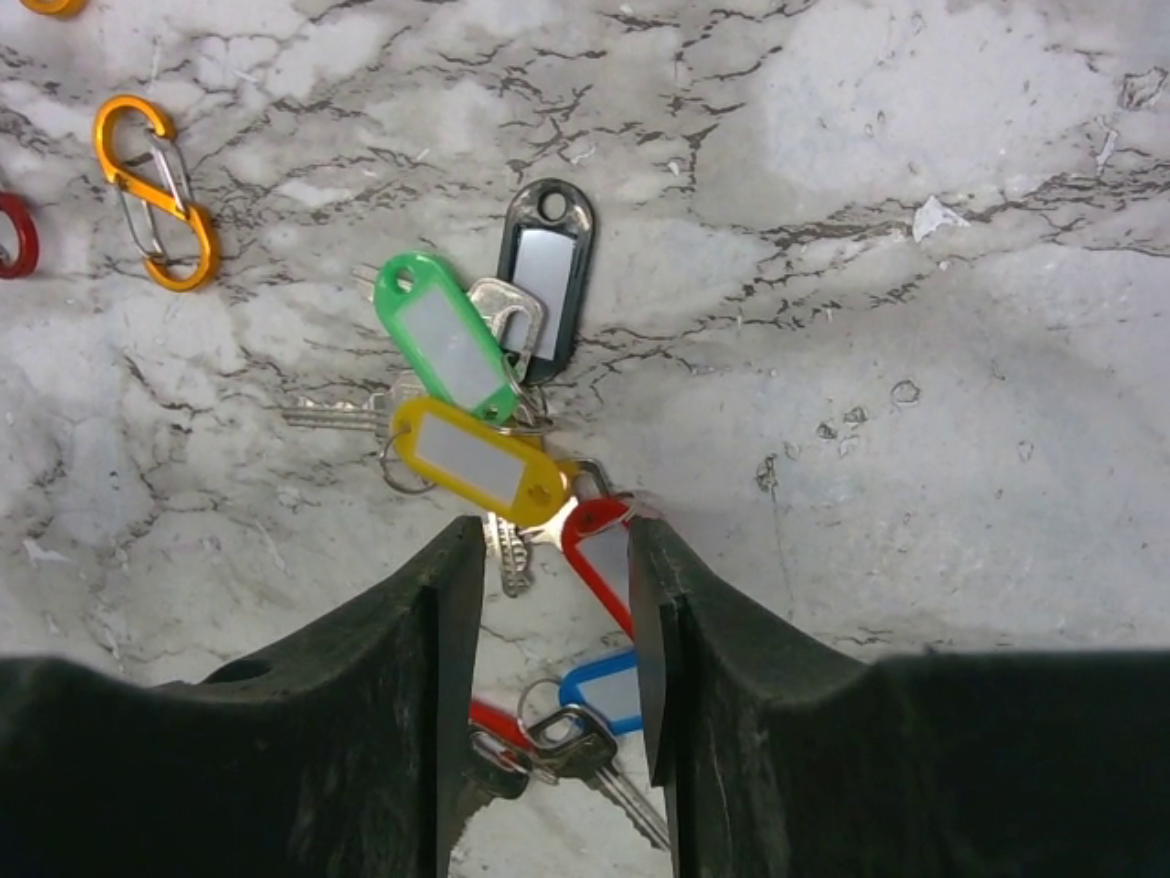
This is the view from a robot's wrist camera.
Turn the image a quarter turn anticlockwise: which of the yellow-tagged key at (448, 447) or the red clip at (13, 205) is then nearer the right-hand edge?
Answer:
the yellow-tagged key
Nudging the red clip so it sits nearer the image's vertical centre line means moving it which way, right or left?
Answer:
right
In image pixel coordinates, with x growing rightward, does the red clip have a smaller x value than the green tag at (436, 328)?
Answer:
yes
